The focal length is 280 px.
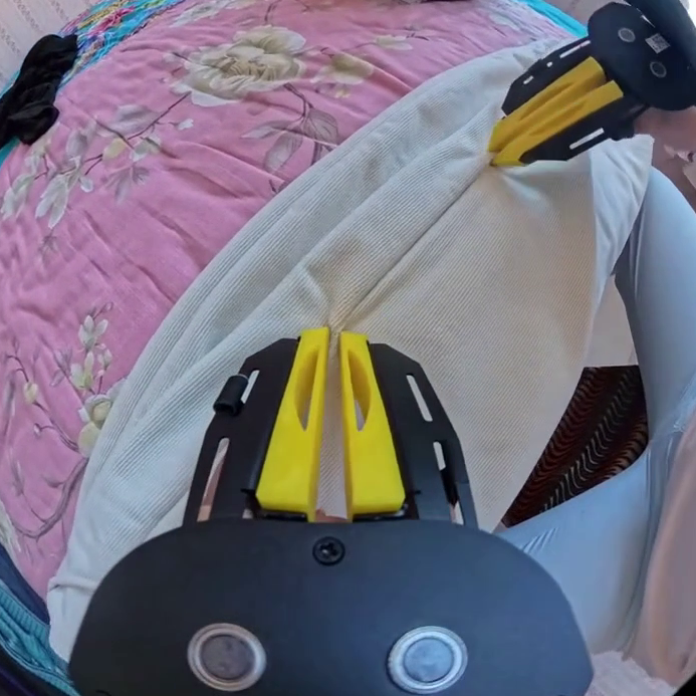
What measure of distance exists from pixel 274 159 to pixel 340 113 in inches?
3.01

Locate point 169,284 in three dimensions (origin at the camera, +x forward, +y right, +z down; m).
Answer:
(0.182, -0.133, -0.045)

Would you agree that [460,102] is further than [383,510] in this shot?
Yes

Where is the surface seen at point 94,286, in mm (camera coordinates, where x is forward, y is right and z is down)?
(180, -218, -49)

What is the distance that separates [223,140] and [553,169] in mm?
312

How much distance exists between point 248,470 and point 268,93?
32.3 cm

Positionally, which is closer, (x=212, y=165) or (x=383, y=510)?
(x=383, y=510)

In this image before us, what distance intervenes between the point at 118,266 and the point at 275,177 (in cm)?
15.3

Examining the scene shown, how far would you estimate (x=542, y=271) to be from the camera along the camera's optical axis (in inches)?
7.32

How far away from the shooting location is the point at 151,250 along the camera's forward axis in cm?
18.6

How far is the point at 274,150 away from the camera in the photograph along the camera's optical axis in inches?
7.84

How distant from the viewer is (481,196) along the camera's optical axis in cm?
18.8

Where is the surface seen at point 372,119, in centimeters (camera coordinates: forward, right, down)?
(19.8, 2.3, -20.0)

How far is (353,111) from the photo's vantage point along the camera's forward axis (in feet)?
0.654

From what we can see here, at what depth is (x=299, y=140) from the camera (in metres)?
0.199

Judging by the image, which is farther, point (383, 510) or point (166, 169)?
point (166, 169)

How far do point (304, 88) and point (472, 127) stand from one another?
166 millimetres

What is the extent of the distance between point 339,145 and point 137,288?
0.203m

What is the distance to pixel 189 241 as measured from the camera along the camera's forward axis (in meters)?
0.188

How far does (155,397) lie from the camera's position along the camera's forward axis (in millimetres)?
166

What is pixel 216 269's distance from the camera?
6.97 inches
